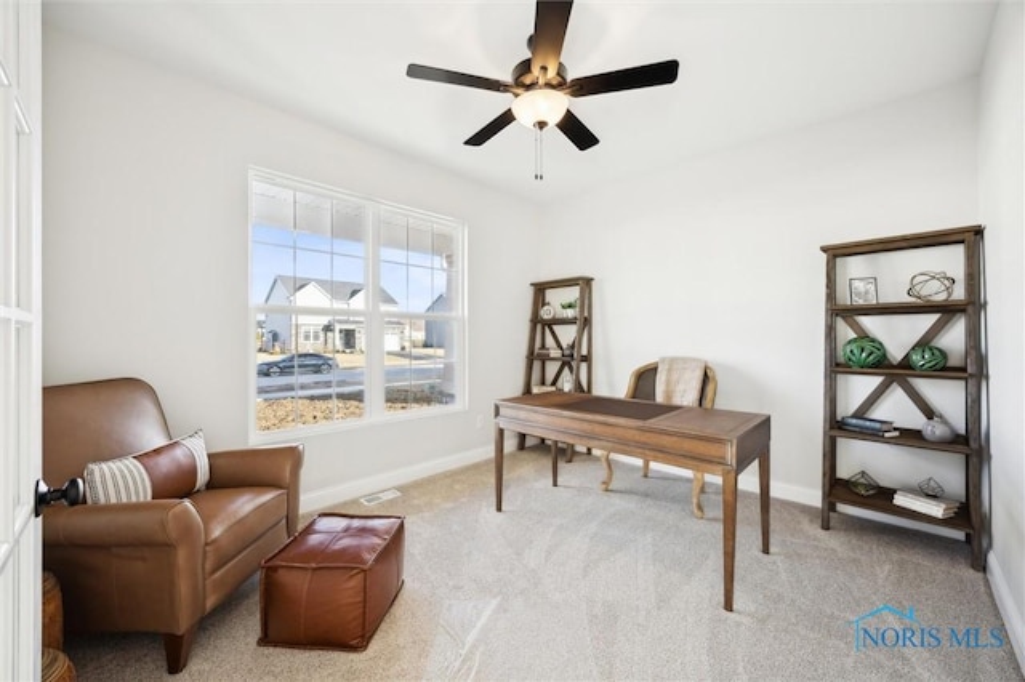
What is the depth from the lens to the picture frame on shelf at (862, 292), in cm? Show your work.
Edges: (848, 290), (877, 290)
Physical size parallel to the image plane ≈ 19.2 cm
Size in the image = 877 - 848 = 29 px
Focal length ≈ 430 px
Depth = focal length · physical size / size in the image = 430 · 19.2 / 29 = 284.7 cm
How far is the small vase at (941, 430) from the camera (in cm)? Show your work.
Edges: (921, 432), (956, 432)
Physical size parallel to the image plane ≈ 19.3 cm
Size in the image = 956 - 921 = 35 px
Depth = focal length · physical size / size in the image = 430 · 19.3 / 35 = 237.1 cm
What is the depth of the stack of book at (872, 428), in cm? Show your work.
Edges: (838, 420), (900, 432)
Physical size parallel to the image plane ≈ 37.9 cm
Size in the image = √((900 - 838)² + (432 - 420)²) = 63 px
Depth = focal length · physical size / size in the image = 430 · 37.9 / 63 = 258.7 cm
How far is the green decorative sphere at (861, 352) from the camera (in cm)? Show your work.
Edges: (841, 352), (887, 352)
Physical size parallel to the image plane ≈ 27.9 cm
Size in the image = 887 - 841 = 46 px
Depth = focal length · physical size / size in the image = 430 · 27.9 / 46 = 260.8 cm
